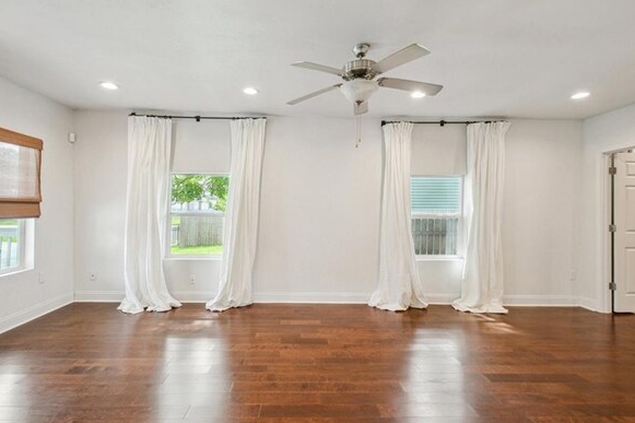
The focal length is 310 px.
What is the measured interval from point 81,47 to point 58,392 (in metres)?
2.64

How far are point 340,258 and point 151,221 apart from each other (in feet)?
8.48

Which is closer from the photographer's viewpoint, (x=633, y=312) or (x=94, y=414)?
(x=94, y=414)

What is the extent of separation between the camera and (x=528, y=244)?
4443 mm

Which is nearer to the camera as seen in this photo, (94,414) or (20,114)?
(94,414)

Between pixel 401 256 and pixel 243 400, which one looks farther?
pixel 401 256

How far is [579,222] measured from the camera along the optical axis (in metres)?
4.45

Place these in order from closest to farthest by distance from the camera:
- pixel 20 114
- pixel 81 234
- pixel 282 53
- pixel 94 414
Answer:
pixel 94 414 → pixel 282 53 → pixel 20 114 → pixel 81 234

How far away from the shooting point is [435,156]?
14.5 feet

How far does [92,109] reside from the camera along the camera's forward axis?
4.10 metres

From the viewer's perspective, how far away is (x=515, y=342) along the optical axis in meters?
3.18

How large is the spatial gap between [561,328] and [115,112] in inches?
244

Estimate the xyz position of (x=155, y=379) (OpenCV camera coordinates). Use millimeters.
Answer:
(-1248, 1294, 2355)

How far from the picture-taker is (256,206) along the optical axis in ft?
13.8

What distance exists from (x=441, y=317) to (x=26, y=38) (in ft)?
16.0

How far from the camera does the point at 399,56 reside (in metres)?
1.90

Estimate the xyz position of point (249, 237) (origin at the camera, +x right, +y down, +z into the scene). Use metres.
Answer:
(-0.93, 0.35, 4.18)

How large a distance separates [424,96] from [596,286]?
11.5 ft

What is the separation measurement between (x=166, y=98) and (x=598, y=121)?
5603 mm

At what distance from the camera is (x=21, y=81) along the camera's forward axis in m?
3.14

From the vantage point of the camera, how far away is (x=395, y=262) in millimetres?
4206

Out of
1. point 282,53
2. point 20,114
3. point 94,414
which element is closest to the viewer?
point 94,414

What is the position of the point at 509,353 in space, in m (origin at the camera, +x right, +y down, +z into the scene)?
(1.79, 1.32, 2.93)
